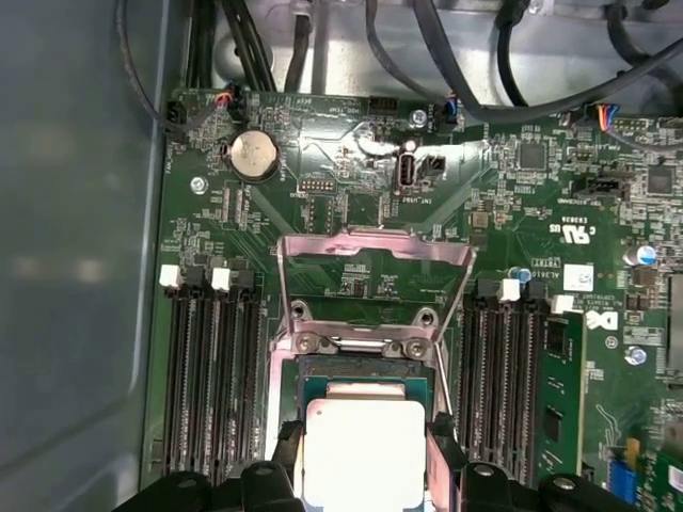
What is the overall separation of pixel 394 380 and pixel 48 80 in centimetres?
14.3

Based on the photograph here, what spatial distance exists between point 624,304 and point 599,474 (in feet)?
0.247

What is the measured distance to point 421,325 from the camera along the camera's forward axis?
18.3 centimetres

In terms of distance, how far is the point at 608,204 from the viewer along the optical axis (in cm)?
18.7

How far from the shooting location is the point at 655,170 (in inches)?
7.40

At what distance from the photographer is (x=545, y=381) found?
0.173 metres

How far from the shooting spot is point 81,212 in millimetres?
134

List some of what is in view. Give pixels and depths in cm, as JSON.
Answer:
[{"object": "open socket", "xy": [363, 368], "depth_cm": 16.0}, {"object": "cpu", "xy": [363, 453], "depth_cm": 14.7}]

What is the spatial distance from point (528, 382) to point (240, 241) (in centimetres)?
13.8

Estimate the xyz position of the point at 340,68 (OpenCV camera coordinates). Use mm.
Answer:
(0, -93, 203)

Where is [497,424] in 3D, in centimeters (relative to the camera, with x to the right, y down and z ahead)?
(6.7, 6.9, 18.0)

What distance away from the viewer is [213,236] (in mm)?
185

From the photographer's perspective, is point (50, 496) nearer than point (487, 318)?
Yes

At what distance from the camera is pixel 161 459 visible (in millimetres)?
178

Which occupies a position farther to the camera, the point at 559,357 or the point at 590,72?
the point at 590,72

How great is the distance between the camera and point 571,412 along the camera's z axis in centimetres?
15.5

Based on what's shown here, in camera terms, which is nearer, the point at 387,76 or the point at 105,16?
the point at 105,16

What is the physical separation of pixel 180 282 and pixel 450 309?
0.375ft
